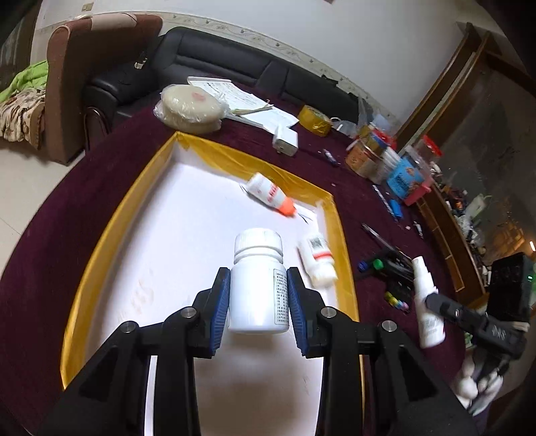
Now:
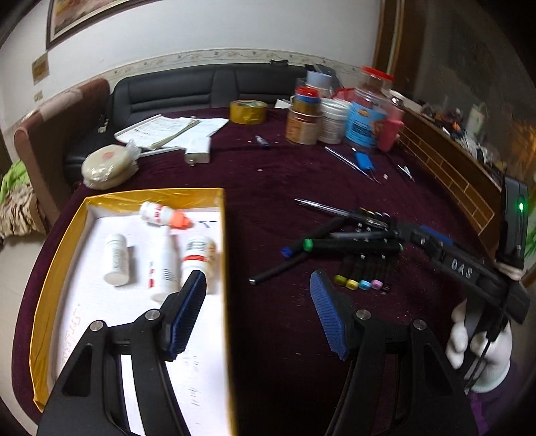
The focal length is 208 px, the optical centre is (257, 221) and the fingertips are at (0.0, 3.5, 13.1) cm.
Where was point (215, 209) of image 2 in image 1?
[313, 209]
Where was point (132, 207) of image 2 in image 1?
[234, 170]
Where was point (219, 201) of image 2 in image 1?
[327, 205]
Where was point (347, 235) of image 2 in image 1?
[394, 265]
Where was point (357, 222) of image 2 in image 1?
[396, 257]
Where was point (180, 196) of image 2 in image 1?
[292, 183]
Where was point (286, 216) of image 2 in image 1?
[354, 234]
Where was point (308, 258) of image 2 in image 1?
[371, 274]
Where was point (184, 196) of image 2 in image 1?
[295, 185]
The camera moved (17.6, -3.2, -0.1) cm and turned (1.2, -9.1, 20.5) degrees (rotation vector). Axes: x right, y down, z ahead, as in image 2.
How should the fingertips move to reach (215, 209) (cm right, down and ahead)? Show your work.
Match in image 1: (313, 209)
Lens distortion: small
Without the rotation = (313, 209) rotated by (-1.2, 9.1, -20.5) degrees = (342, 187)
Disparity in x = 342 - 215 = 127 px
Pixels from centre = 342 - 257 = 85 px
Depth = (focal length × move right - pixels from centre × move ahead) / disparity = (208 × 17.6 - 85 × (-0.1)) / 127 = (3660.8 - (-8.5)) / 127 = 3669.3 / 127 = 28.9 cm
Right of the camera ≈ -6.0 cm
Down from the camera ≈ -1.6 cm
From the fingertips = (right, down, depth) - fingertips = (-6.0, -1.6, 28.9) - (0.0, 3.5, 13.1) = (-6.0, -5.1, 15.8) cm
Between the fingers? no
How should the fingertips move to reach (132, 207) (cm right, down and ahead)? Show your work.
Match in image 1: (234, 170)
Lens distortion: too large to triangulate
Estimated depth ≈ 26.8 cm
Right of the camera ≈ -18.7 cm
Down from the camera ≈ -2.1 cm
From the fingertips = (right, down, depth) - fingertips = (-18.7, -2.1, 26.8) - (0.0, 3.5, 13.1) = (-18.7, -5.6, 13.7) cm
Between the fingers? no
